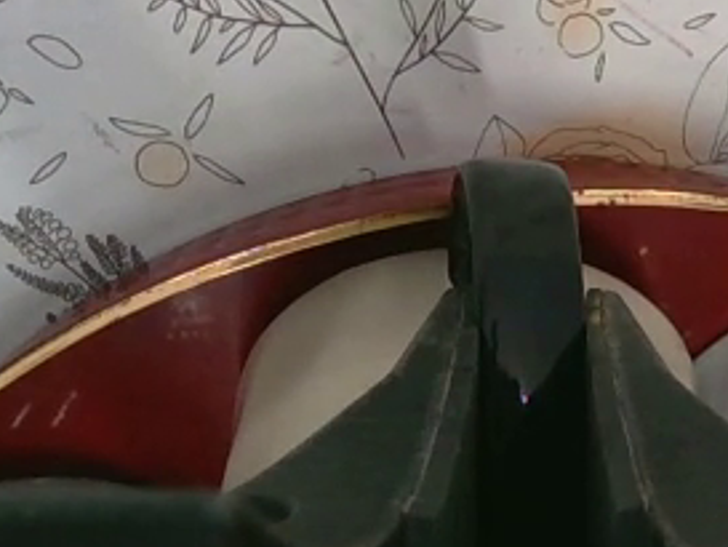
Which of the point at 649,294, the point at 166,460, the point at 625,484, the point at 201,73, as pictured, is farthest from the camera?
the point at 166,460

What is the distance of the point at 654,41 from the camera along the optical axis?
178 mm

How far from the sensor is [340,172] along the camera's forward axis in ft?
0.628

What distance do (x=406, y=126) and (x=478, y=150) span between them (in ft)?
0.046

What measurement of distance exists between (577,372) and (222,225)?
0.092 metres

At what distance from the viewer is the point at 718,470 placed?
0.079m

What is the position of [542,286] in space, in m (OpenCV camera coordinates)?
(0.022, 0.002, 0.127)

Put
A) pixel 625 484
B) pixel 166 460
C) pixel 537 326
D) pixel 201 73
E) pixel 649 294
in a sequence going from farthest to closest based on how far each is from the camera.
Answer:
pixel 166 460
pixel 649 294
pixel 201 73
pixel 537 326
pixel 625 484

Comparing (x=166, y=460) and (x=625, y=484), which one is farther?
(x=166, y=460)

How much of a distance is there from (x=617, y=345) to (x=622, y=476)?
0.033 m

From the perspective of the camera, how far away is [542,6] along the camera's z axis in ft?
0.570

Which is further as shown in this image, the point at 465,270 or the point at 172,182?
the point at 172,182

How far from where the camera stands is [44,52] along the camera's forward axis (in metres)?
0.176

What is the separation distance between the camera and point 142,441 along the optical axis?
0.220 meters

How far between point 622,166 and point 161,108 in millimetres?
80

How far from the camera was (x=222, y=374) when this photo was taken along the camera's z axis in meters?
0.210

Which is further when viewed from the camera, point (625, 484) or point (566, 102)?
point (566, 102)

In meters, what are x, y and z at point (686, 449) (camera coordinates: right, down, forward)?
(0.026, 0.015, 0.085)

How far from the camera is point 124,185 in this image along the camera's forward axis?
0.191m

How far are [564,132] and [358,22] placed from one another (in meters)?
0.043

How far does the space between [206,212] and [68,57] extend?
3.6 cm

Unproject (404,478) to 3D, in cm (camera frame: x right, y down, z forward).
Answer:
(0.3, 1.6, 8.3)

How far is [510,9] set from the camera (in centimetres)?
17.4
